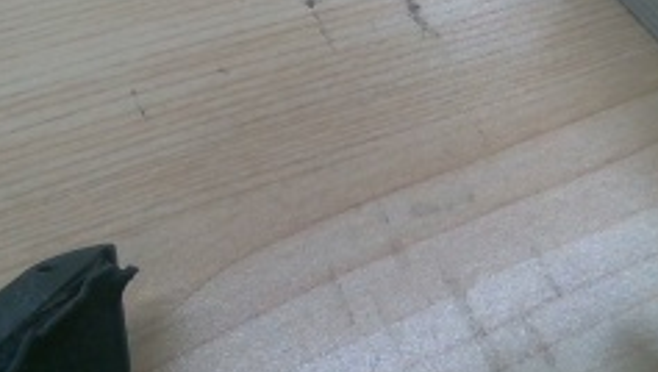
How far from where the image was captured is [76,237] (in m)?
0.112

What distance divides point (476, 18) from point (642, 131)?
0.143 ft

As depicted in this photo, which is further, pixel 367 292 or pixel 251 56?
pixel 251 56

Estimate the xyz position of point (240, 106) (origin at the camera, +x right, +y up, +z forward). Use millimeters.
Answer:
(-18, 16, 127)

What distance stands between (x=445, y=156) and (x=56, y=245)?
76mm

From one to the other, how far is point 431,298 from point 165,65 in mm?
76

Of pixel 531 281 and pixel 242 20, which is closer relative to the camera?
pixel 531 281

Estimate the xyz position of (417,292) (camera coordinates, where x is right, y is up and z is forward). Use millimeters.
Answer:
(16, -19, 104)

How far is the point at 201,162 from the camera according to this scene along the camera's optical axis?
120 mm

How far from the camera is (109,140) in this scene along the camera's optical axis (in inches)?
4.86

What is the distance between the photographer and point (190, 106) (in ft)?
0.418

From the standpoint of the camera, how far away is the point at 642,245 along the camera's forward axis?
108 millimetres

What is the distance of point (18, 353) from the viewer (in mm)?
64

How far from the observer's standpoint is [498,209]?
112 mm

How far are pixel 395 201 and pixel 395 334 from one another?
0.085 feet

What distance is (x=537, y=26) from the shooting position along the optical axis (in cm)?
13.6

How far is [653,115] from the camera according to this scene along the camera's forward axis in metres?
0.123

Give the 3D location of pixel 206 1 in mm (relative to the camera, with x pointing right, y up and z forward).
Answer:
(-28, 42, 143)

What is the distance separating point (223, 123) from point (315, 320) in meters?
0.046

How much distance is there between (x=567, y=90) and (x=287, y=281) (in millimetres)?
71
